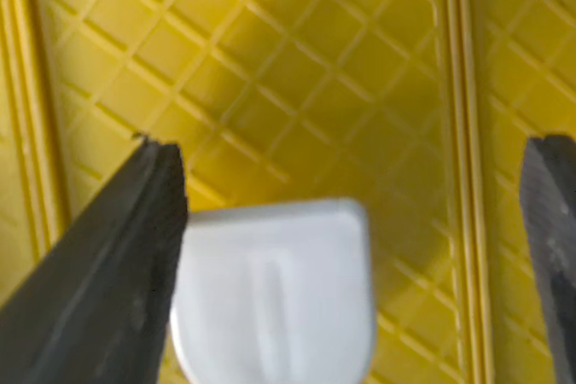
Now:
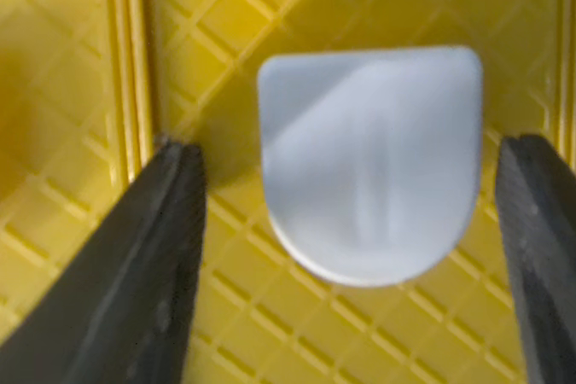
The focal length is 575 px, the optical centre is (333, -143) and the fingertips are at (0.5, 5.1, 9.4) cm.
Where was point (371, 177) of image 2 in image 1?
[272, 324]
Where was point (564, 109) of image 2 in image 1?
[467, 236]
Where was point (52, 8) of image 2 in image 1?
out of view
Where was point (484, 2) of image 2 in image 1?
[380, 143]
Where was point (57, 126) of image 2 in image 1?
out of view
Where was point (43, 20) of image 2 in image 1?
out of view
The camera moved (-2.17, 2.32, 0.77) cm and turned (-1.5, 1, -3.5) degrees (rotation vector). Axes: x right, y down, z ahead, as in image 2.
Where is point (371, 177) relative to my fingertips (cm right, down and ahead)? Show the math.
In image 1: (272, 324)
Lens distortion: small
With the camera's turn undone = (272, 324) rotated by (1.5, -1, 3.5) degrees = (236, 296)
Shift in x = 236 − 371 = -135 px
Pixels from centre = 236 − 333 = -97 px
Depth = (focal length × move right − pixels from centre × move ahead) / shift = (575 × (-2.17) − (-97) × 0.77) / (-135) = (-1247.75 − (-74.69)) / (-135) = -1173.06 / (-135) = 8.7 cm
Right of the camera ≈ 0.6 cm
Down from the camera ≈ 4.5 cm
From the fingertips = (right, down, depth) − fingertips = (0.6, 4.5, 8.7) − (0.5, 5.1, 9.4) = (0.1, -0.6, -0.7) cm
Between the fingers? yes
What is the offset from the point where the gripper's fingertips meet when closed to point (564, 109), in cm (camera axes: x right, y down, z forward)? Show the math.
In image 1: (467, 236)
Lens distortion: small
With the camera's turn undone = (467, 236) rotated by (1.5, -1, 3.5) degrees = (432, 220)
Shift in x = 432 − 564 = -132 px
Pixels from centre = 432 − 333 = 99 px
Depth = (focal length × move right − pixels from centre × move ahead) / shift = (575 × (-2.17) − 99 × 0.77) / (-132) = (-1247.75 − 76.23) / (-132) = -1323.98 / (-132) = 10.0 cm
Right of the camera ≈ 4.1 cm
Down from the camera ≈ 4.1 cm
From the fingertips = (right, down, depth) − fingertips = (4.1, 4.1, 10.0) − (0.5, 5.1, 9.4) = (3.6, -1.0, 0.6) cm
Between the fingers? maybe
